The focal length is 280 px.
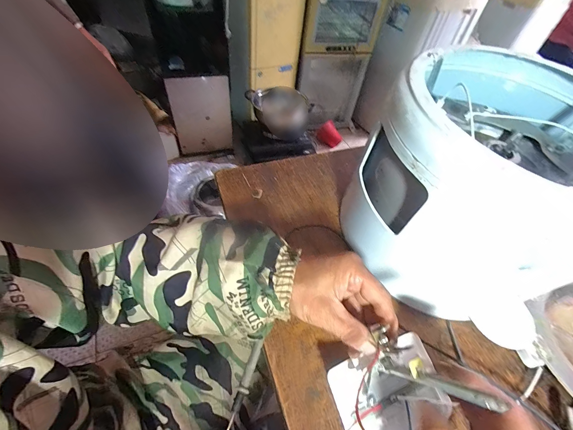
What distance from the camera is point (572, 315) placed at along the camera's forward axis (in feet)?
1.138

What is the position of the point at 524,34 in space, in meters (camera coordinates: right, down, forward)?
(1.515, -1.150, 1.754)

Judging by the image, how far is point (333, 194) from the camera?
0.435m

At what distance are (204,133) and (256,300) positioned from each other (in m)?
1.350

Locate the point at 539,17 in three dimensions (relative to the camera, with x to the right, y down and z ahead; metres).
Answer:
(1.563, -1.217, 1.702)

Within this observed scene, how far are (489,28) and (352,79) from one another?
0.979 meters

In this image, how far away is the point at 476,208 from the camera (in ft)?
0.732

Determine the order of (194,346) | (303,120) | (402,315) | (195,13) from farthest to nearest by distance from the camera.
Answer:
(303,120), (195,13), (194,346), (402,315)

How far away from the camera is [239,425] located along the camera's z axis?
47.7cm

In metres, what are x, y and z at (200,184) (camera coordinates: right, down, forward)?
(-0.349, -0.122, 1.120)

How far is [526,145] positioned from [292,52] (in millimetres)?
1282

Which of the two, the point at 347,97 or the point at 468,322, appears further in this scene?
the point at 347,97

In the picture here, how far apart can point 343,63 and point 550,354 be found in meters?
1.573

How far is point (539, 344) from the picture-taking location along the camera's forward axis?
12.35 inches

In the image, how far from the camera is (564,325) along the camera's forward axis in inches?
13.36

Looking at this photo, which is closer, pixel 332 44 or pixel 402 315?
pixel 402 315

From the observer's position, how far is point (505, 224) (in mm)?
219

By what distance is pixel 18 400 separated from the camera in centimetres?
23.4

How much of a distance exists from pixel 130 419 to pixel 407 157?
1.643 feet

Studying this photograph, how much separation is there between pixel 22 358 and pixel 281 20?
1.364 meters

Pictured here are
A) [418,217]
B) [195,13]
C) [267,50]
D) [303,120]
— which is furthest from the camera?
[303,120]

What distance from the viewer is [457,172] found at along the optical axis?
213 mm
